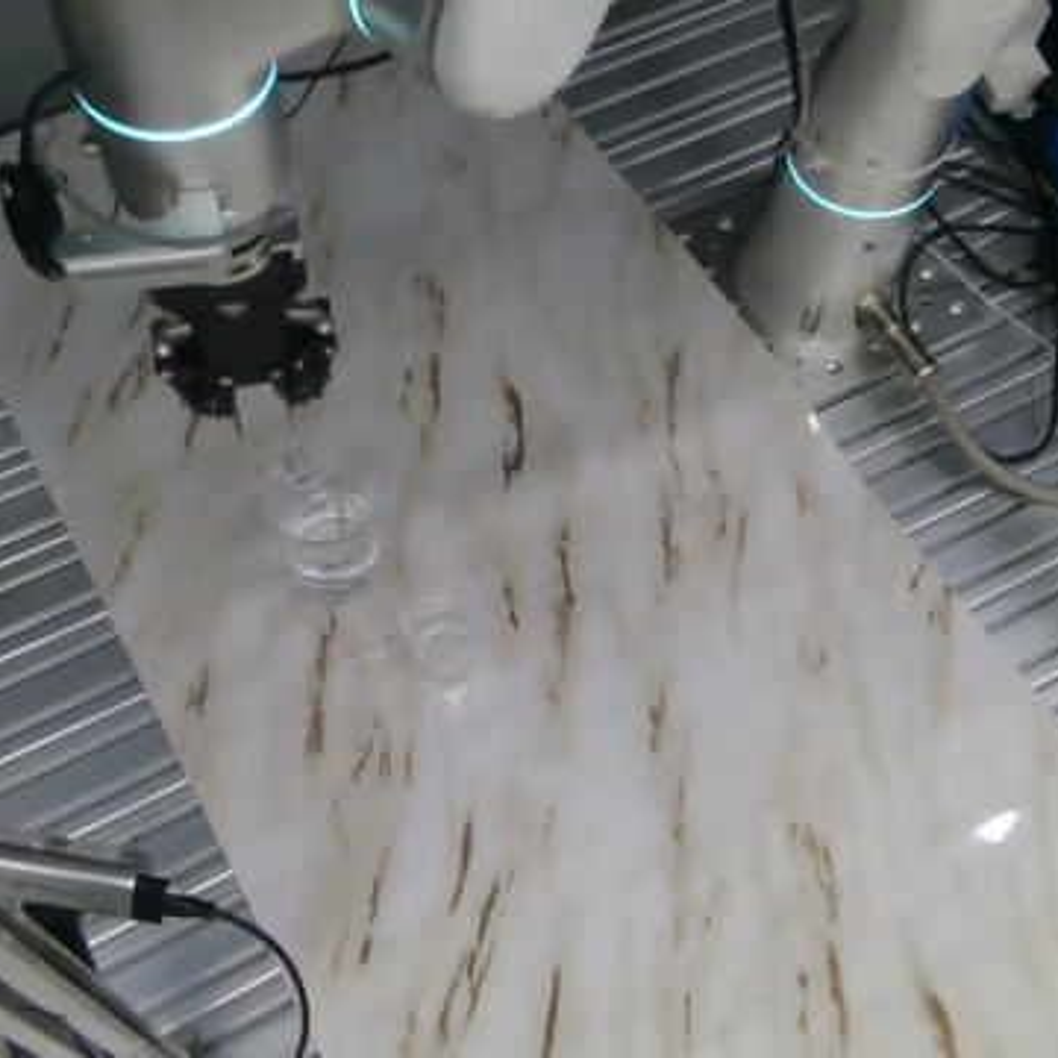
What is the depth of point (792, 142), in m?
1.085
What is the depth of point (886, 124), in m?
0.996
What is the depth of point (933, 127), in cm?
100.5
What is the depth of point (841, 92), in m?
0.997
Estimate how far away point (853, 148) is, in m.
1.025
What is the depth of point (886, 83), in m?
0.965
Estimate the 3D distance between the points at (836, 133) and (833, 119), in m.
0.012
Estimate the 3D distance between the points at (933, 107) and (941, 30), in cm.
8.7
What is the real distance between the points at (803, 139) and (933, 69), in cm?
13.7
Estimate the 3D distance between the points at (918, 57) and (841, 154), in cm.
11.6
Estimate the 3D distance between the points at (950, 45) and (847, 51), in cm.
8.0
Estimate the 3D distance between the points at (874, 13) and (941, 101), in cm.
9.3
